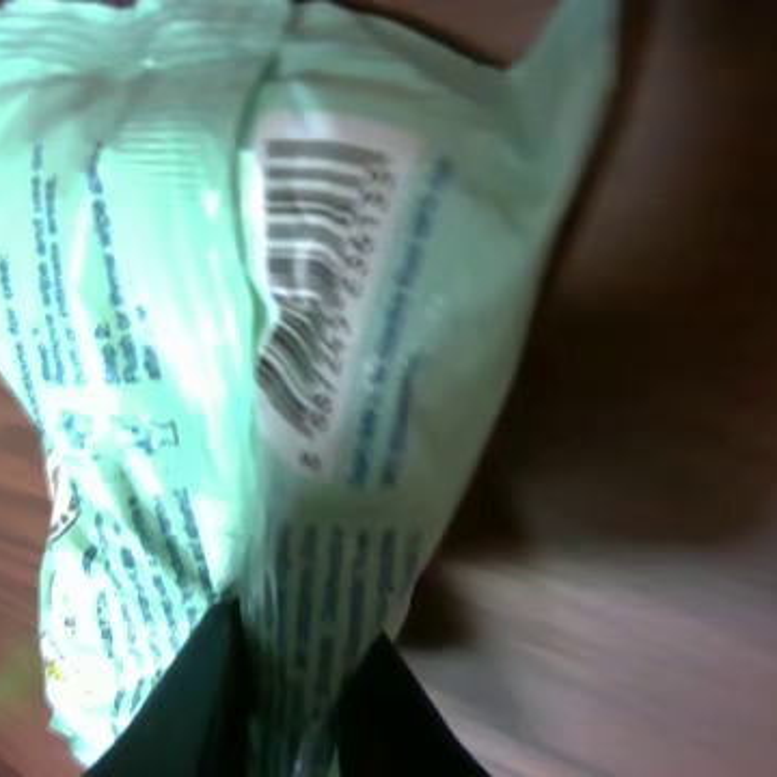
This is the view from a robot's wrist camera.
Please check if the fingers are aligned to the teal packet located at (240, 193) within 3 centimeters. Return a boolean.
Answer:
false
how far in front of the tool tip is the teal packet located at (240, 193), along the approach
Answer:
about 0.006 meters
